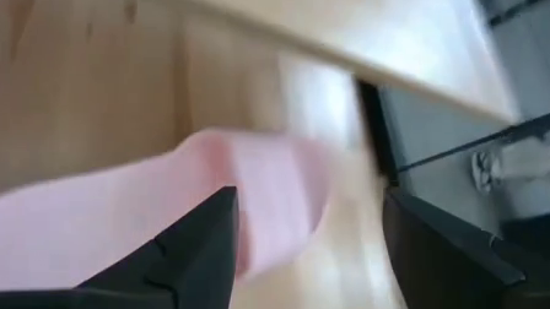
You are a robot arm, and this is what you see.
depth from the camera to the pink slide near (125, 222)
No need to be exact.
25cm
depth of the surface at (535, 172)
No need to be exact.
242cm
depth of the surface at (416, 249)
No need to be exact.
9cm
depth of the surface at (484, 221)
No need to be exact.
219cm
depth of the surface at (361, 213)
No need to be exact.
38cm
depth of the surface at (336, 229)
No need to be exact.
36cm
